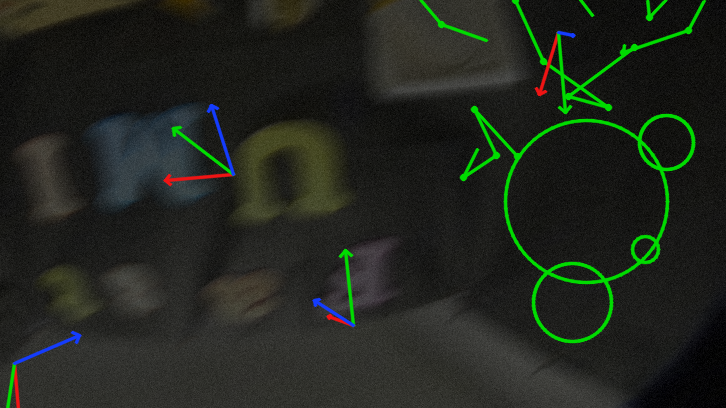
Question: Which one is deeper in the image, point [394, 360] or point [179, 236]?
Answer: point [394, 360]

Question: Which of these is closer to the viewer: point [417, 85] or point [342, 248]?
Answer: point [417, 85]

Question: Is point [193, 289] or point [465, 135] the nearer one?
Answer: point [193, 289]

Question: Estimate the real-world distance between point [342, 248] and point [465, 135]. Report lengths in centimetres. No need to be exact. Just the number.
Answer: 66

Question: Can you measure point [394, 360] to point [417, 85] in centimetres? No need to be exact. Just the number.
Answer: 282

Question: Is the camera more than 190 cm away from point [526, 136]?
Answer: No.

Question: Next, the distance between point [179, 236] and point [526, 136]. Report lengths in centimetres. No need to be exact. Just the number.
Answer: 119

